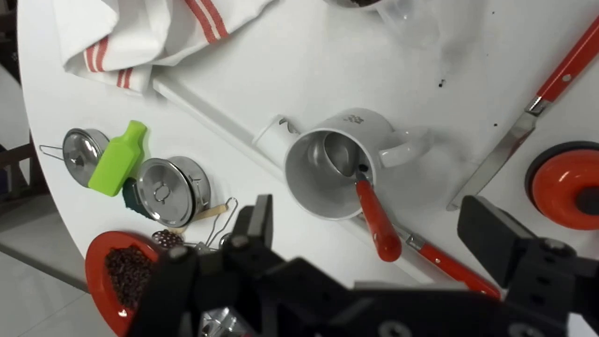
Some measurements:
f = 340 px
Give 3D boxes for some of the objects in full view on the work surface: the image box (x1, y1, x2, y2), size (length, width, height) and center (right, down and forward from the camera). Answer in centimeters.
small metal pot: [137, 156, 211, 227], [9.3, 9.3, 4.3], [-16.9, 2.8, 47.4] cm

